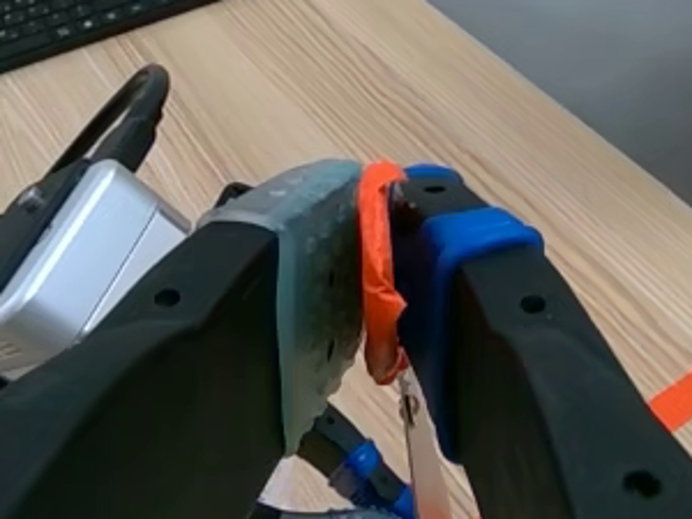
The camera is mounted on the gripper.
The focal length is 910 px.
[request] What's the distance from my viewpoint to the spot at (400, 31)? Use a full sentence.
[reply] The spot at (400, 31) sits 69.5 centimeters from the camera.
[request] Find the depth of the spot at (547, 148). Use a full sentence.
[reply] The spot at (547, 148) is at a depth of 58.6 centimeters.
[request] From the camera's point of view, is the spot at (160, 287) or the spot at (331, 464) farther away? Use a full sentence.
[reply] Ranking the spot at (331, 464) and the spot at (160, 287) by depth, the farther comes out as the spot at (331, 464).
[request] Estimate the camera's range to the spot at (439, 68). Use a full sentence.
[reply] From where the picture was taken, the spot at (439, 68) is about 65.9 centimeters away.
[request] Can you tell if the spot at (128, 374) is closer to the camera than the spot at (54, 148)?
[reply] Yes
[request] Determine the distance from the spot at (400, 31) to the spot at (331, 464). Use a full sentence.
[reply] Between the spot at (400, 31) and the spot at (331, 464), the distance is 48.9 centimeters.
